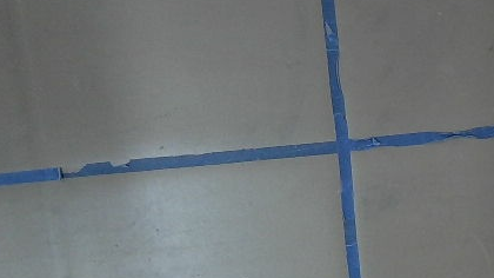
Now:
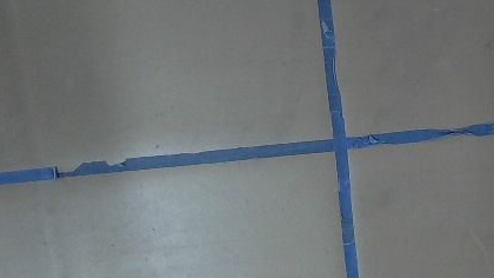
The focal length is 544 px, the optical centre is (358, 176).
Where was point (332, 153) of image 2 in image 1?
[335, 155]
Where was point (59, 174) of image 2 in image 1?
[63, 175]
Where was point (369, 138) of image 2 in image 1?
[372, 140]
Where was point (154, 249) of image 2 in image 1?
[157, 249]
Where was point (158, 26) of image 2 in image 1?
[163, 28]
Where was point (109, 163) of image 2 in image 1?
[114, 164]
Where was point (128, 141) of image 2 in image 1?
[133, 142]
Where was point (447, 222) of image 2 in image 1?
[449, 224]
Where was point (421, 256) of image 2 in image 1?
[423, 258]
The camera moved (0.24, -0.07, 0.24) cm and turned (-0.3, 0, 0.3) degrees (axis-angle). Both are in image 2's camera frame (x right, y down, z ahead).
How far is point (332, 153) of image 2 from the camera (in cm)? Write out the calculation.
Match in image 1: (335, 155)
Lens distortion: small
Without the rotation = (335, 155) rotated by (0.3, 0, -0.3) degrees = (335, 152)
Parallax in x = 335 - 332 = 3 px, too small to triangulate
Estimated depth ≈ 43.8 cm
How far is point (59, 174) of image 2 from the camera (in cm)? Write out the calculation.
Match in image 1: (63, 175)
Lens distortion: small
Without the rotation = (63, 175) rotated by (0.3, 0, -0.3) degrees = (63, 174)
Parallax in x = 63 - 59 = 4 px, too small to triangulate
Estimated depth ≈ 44.0 cm
